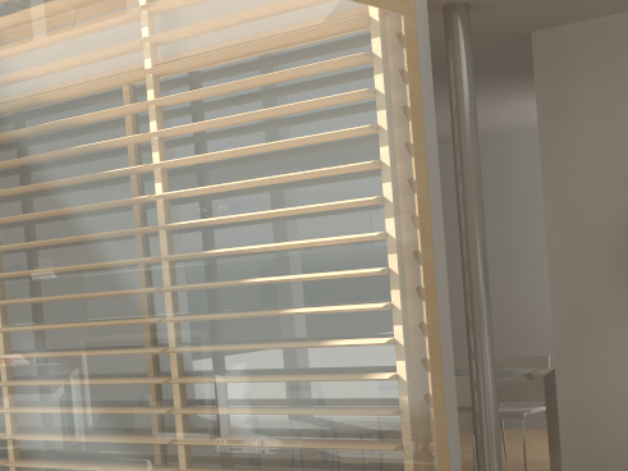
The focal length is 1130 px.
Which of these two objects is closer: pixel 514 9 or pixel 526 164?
pixel 514 9

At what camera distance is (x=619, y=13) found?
5.70 meters

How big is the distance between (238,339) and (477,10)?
231 cm

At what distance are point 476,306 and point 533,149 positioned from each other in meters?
5.26

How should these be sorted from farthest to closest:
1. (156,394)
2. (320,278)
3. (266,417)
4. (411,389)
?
(411,389) > (320,278) > (266,417) > (156,394)

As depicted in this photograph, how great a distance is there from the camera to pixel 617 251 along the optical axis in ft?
18.7

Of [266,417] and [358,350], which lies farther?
[358,350]

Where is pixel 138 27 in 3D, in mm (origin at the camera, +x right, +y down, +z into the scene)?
(-555, -657, 3714)

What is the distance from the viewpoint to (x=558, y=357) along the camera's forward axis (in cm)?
592

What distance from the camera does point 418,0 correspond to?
16.6 feet

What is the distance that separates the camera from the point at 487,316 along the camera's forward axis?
5.20 meters

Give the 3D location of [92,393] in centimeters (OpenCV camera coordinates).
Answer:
(-66, 48, 341)

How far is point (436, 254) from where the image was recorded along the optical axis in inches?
197

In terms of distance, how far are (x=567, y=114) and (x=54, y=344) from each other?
3421 millimetres

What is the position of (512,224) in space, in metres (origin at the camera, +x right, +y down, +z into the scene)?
(1.81, -0.10, 10.33)

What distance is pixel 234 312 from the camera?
155 inches

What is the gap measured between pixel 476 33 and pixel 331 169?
1.86m

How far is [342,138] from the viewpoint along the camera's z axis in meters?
4.53

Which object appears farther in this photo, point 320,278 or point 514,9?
point 514,9

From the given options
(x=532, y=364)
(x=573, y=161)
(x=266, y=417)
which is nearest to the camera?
(x=266, y=417)

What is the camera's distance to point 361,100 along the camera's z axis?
4.65 meters

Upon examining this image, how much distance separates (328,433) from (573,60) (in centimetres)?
261

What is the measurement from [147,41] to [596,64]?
285 centimetres
